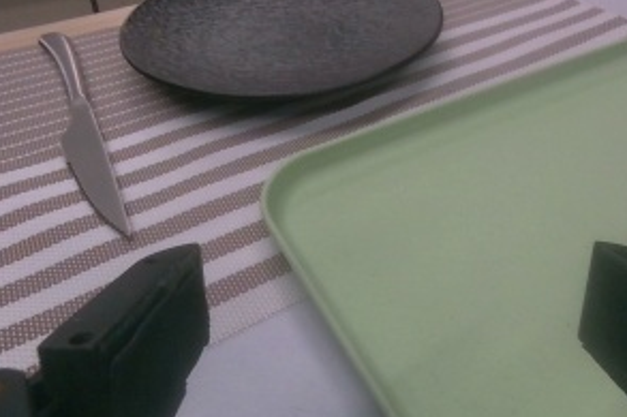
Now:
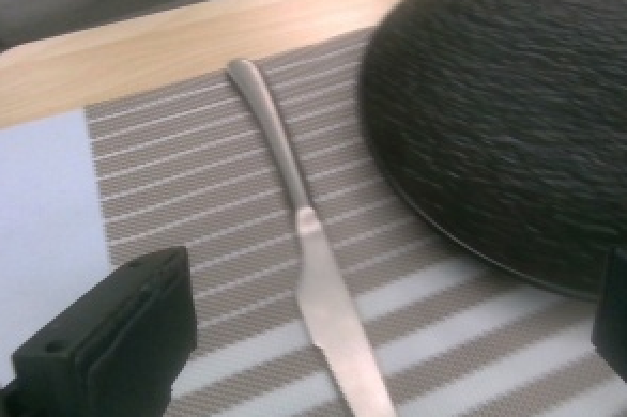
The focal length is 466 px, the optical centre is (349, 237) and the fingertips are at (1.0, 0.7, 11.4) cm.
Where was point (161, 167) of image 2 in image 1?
out of view
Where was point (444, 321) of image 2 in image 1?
[171, 144]
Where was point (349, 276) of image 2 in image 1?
[106, 132]
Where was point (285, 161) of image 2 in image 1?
[73, 80]
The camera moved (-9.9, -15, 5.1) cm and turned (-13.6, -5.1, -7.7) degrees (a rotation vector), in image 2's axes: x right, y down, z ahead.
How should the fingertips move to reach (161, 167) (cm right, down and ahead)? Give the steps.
Same point in image 1: out of view, so can't triangulate
Depth: about 22.0 cm
Right of the camera = (x - centre x) * depth / focal length = (161 - 349) * 22.0 / 466 = -8.9 cm
Down from the camera = (y - centre y) * depth / focal length = (167 - 237) * 22.0 / 466 = -3.3 cm
Offset = (right, down, depth) - fingertips = (-8.9, -3.3, 22.0) - (1.0, 0.7, 11.4) = (-9.9, -4.0, 10.6) cm
Between the fingers? no
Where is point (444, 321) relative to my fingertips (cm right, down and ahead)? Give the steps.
Same point in image 1: (171, 144)
Lens distortion: small
With the camera's turn undone = (171, 144) rotated by (13.6, 5.1, 7.7) degrees = (227, 3)
Parallax in y = 3 - 321 = -318 px
Pixels from centre = 3 - 237 = -234 px
Depth = (focal length * move down - pixels from centre * move ahead) / parallax = (466 * (-15) - (-234) * 5.1) / (-318) = (-6990 - (-1193.4)) / (-318) = -5796.6 / (-318) = 18.2 cm
Right of the camera = (x - centre x) * depth / focal length = (444 - 349) * 18.2 / 466 = 3.7 cm
Down from the camera = (y - centre y) * depth / focal length = (321 - 237) * 18.2 / 466 = 3.3 cm
Offset = (right, down, depth) - fingertips = (3.7, 3.3, 18.2) - (1.0, 0.7, 11.4) = (2.7, 2.6, 6.8) cm
Between the fingers? no
